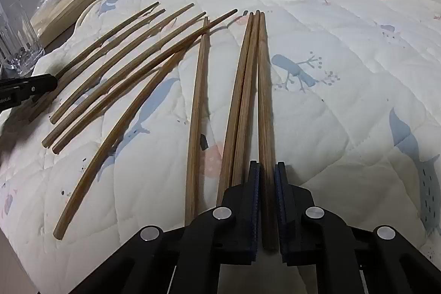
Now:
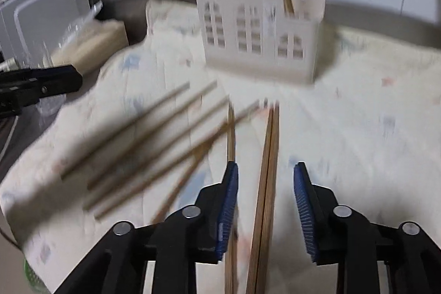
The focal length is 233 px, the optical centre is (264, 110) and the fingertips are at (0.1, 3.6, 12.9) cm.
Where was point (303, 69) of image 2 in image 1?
out of view
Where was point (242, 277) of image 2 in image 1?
[211, 196]
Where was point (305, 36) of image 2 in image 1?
out of view
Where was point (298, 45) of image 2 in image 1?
out of view
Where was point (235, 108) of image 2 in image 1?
[211, 18]
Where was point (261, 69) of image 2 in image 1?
out of view
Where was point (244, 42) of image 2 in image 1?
out of view
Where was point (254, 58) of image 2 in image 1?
out of view
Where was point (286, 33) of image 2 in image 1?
out of view
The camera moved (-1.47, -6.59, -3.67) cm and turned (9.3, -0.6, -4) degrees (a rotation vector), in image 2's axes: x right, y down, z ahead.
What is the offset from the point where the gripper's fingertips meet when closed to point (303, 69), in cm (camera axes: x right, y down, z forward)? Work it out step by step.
Match in image 1: out of view, so can't triangulate
Estimated depth: about 33.3 cm
Right of the camera = (x - centre x) * depth / focal length = (303 - 264) * 33.3 / 233 = 5.6 cm
Down from the camera = (y - centre y) * depth / focal length = (69 - 110) * 33.3 / 233 = -5.9 cm
From the fingertips = (right, down, depth) - fingertips = (5.6, -5.9, 33.3) - (0.1, 3.6, 12.9) = (5.5, -9.5, 20.4) cm
Between the fingers? no
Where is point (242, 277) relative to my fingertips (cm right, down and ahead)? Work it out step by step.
Match in image 1: (211, 196)
Lens distortion: significant, but it mostly cancels in the depth
Corrected for the turn = (211, 196) rotated by (-9.3, 0.6, 4) degrees = (202, 238)
Disparity in x = 202 - 242 = -40 px
Pixels from centre = 202 - 264 = -62 px
Depth = (focal length * move right - pixels from centre * move ahead) / disparity = (233 * (-1.47) - (-62) * (-3.67)) / (-40) = (-342.51 - 227.54) / (-40) = -570.05 / (-40) = 14.3 cm
Right of the camera: about -1.7 cm
Down from the camera: about 12.7 cm
From the fingertips = (right, down, depth) - fingertips = (-1.7, 12.7, 14.3) - (0.1, 3.6, 12.9) = (-1.8, 9.1, 1.4) cm
Between the fingers? no
